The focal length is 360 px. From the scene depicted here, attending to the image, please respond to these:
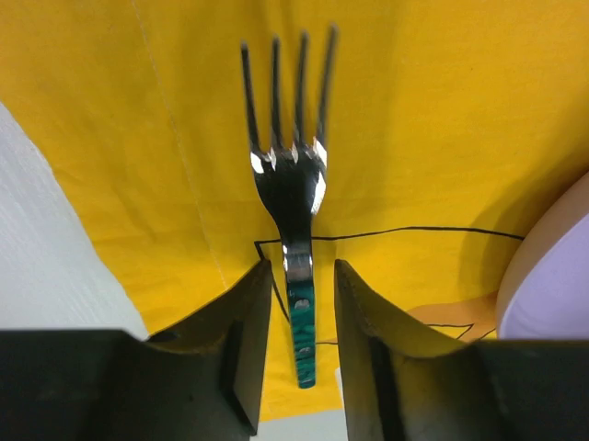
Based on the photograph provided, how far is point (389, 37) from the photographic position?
0.099 meters

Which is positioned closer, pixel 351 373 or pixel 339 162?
pixel 351 373

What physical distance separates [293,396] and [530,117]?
21.7 centimetres

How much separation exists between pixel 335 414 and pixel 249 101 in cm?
26.3

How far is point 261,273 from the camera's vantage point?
0.123m

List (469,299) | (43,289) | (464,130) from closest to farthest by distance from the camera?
(464,130), (43,289), (469,299)

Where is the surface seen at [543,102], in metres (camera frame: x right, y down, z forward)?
(0.082, -0.040, 0.119)

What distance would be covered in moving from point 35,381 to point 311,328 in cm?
14.7

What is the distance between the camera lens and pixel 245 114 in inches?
4.19

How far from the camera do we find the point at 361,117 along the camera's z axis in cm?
11.3

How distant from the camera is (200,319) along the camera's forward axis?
0.085m

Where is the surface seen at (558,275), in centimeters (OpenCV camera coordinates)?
(13.3, 2.8, 18.3)

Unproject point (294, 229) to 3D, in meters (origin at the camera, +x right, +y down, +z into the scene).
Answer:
(-0.002, 0.003, 0.129)

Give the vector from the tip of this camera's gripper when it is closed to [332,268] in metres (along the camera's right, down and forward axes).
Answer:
(0.014, 0.002, 0.011)

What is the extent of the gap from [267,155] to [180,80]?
0.106ft

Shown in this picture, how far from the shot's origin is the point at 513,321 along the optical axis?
0.615ft

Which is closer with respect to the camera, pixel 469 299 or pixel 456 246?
pixel 456 246

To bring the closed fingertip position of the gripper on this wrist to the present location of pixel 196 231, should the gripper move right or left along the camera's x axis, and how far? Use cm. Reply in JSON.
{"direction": "left", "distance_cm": 4.0}

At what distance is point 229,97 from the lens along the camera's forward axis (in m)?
0.103

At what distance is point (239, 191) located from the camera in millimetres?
126

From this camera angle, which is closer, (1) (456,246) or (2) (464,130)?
(2) (464,130)

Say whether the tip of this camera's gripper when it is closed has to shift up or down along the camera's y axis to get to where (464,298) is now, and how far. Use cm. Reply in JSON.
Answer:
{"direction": "down", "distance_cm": 2.2}

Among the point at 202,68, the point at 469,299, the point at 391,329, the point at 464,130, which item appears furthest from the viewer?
the point at 469,299

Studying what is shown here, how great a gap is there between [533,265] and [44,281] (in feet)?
0.648

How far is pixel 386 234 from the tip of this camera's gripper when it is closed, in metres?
0.038

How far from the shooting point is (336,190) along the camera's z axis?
0.433ft

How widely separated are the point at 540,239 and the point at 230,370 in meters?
0.133
